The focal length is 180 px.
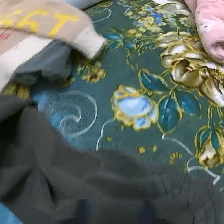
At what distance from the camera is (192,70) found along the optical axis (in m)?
0.31

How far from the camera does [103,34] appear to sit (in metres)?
0.37

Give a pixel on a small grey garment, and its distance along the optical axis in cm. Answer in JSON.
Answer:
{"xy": [49, 65], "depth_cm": 28.7}

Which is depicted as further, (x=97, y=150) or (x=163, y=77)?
(x=163, y=77)

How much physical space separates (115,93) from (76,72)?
95mm

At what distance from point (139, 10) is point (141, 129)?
303mm

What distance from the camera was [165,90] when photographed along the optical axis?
30.3cm

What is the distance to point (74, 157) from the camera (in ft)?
0.79

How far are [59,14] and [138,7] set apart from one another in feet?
0.64

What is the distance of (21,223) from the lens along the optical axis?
0.27m

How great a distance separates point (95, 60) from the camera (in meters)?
0.35

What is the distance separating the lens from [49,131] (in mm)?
248

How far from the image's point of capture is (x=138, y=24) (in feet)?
1.21

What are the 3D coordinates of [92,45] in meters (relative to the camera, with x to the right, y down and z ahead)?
(-0.036, -0.129, 0.320)

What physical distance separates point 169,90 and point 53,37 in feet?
0.76

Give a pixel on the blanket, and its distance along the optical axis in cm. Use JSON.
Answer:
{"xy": [210, 115], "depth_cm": 27.6}

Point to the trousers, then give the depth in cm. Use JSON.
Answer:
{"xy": [63, 173], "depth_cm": 22.7}

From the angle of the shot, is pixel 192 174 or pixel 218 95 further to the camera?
pixel 218 95

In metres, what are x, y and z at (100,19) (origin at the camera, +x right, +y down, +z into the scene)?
(-0.028, -0.232, 0.392)
